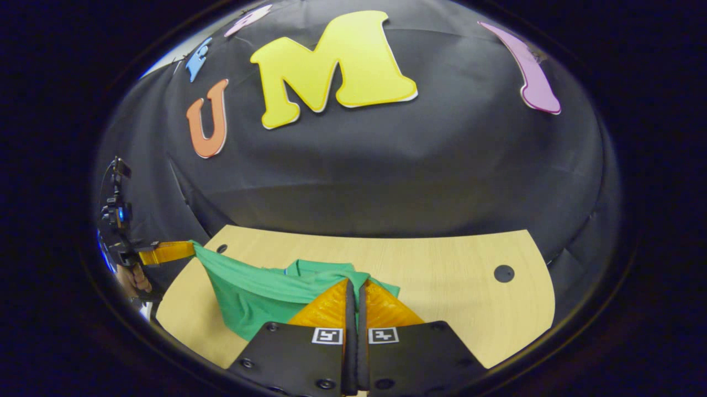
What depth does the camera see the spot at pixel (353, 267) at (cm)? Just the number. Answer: 38.4
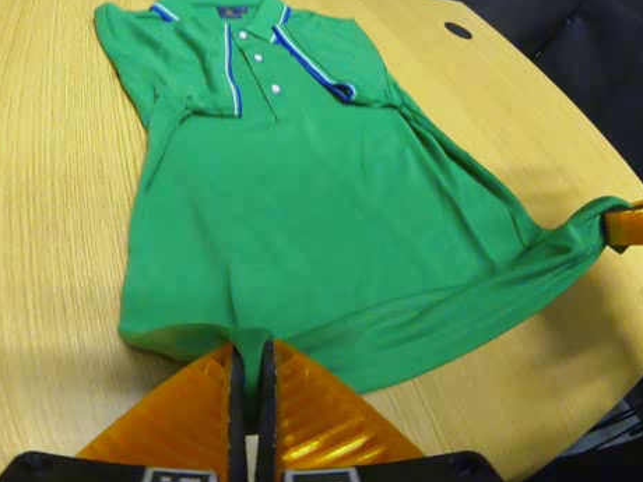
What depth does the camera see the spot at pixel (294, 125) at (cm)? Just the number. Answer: 36.0
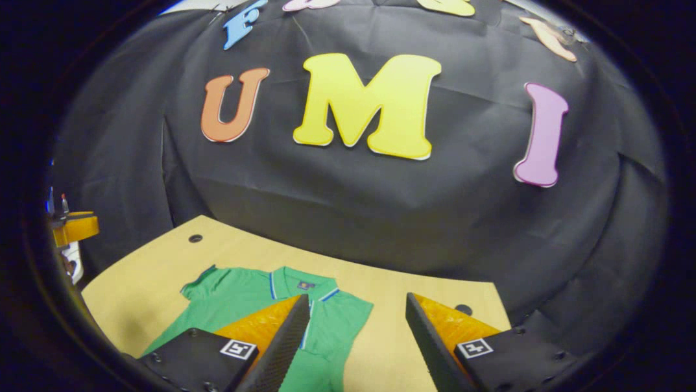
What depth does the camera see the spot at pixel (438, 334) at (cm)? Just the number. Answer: 7.6
